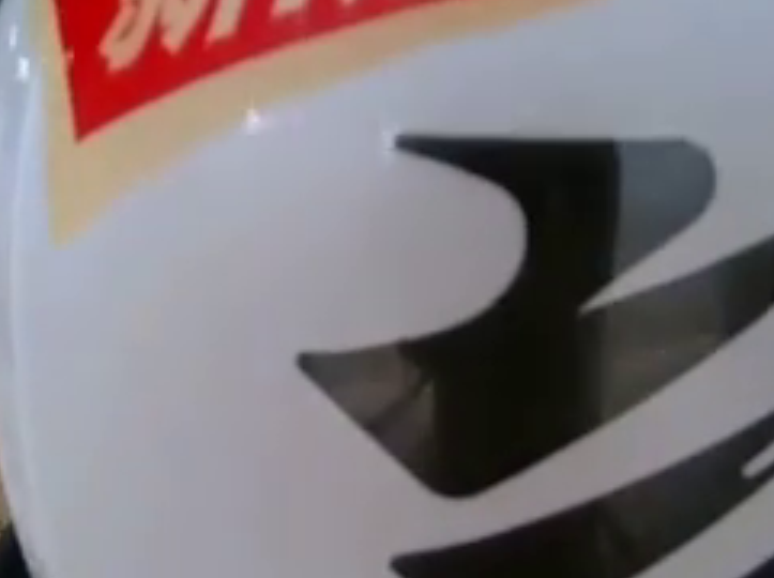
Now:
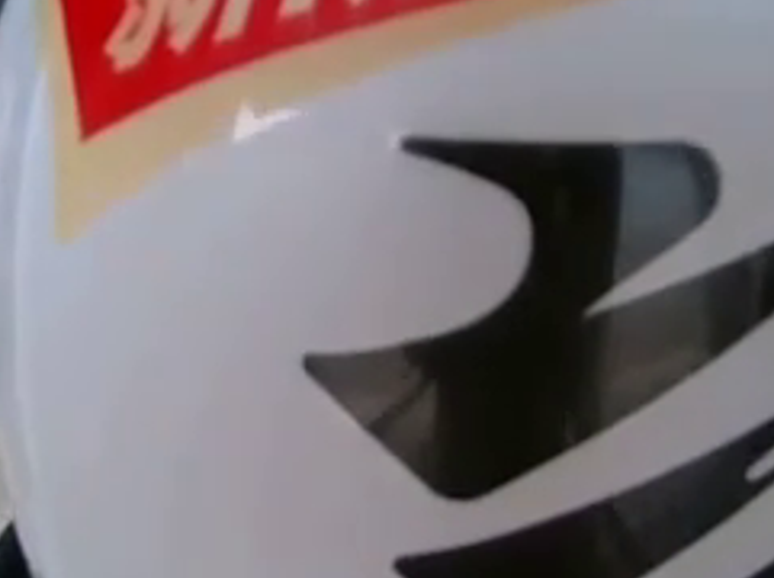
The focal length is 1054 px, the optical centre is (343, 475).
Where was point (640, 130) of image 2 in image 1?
moved
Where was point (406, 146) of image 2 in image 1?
moved
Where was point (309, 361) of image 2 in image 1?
moved
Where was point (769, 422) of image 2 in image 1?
on the gripper
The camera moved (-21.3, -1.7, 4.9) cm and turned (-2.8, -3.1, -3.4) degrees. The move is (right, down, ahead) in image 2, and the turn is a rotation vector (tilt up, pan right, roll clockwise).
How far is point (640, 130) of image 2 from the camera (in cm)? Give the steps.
Match in image 1: it moved, so can't triangulate
Depth by eye ≈ 5.3 cm
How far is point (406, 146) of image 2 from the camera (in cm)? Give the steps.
Match in image 1: it moved, so can't triangulate
Depth by eye ≈ 5.3 cm
